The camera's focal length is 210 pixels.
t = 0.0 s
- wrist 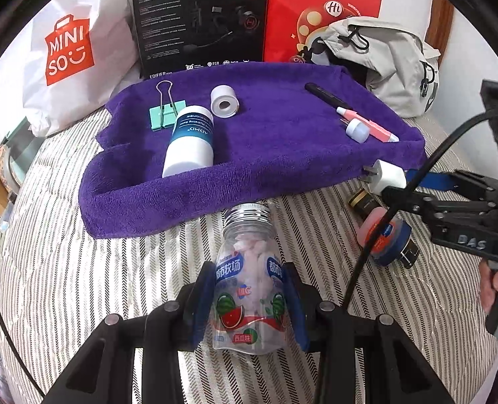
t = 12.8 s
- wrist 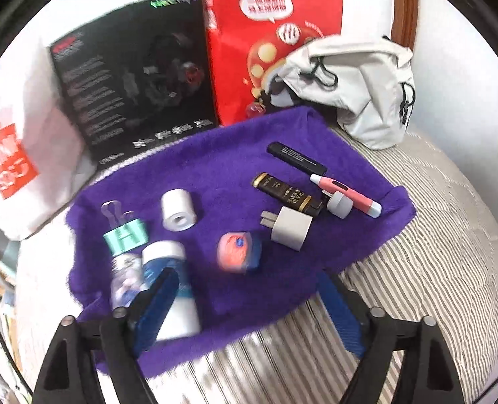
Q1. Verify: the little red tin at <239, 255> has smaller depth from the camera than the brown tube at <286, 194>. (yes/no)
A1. yes

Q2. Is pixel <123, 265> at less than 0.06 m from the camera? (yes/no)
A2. no

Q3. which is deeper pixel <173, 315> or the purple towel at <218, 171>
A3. the purple towel at <218, 171>

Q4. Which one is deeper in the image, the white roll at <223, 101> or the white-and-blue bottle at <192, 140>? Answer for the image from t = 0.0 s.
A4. the white roll

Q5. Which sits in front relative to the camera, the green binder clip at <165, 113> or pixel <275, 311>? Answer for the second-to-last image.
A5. pixel <275, 311>

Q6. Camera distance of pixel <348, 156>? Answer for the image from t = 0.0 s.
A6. 0.14 m

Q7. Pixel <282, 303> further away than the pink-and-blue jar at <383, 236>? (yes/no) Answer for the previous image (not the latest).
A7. no

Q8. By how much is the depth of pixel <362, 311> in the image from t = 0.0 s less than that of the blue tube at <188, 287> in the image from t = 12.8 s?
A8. 0.03 m

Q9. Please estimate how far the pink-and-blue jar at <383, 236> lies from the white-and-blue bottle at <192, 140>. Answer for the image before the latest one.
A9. 0.15 m

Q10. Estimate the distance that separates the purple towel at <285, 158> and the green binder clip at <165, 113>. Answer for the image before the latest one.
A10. 0.15 m

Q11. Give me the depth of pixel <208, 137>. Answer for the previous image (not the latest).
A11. 0.15 m

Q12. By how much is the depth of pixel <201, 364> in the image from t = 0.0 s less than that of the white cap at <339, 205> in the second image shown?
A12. 0.10 m

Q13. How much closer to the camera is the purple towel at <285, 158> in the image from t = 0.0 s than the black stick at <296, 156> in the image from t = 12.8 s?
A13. 0.11 m

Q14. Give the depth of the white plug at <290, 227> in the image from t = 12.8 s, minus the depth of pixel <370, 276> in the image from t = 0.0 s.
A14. 0.04 m

